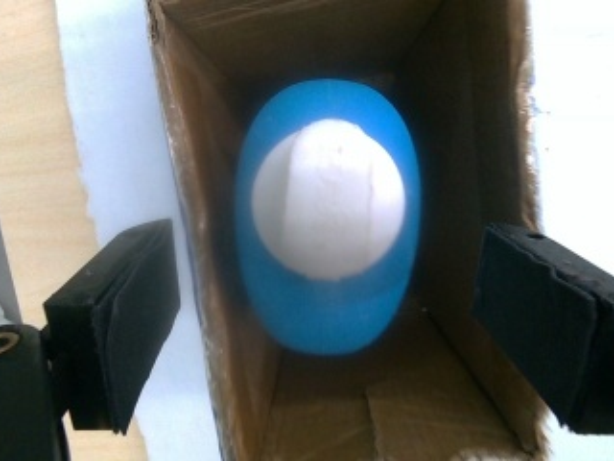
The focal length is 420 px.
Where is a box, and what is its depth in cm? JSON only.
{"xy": [425, 398], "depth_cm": 15.4}
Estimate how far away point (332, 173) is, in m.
0.078
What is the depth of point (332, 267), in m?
0.090
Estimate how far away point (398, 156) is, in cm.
11.1
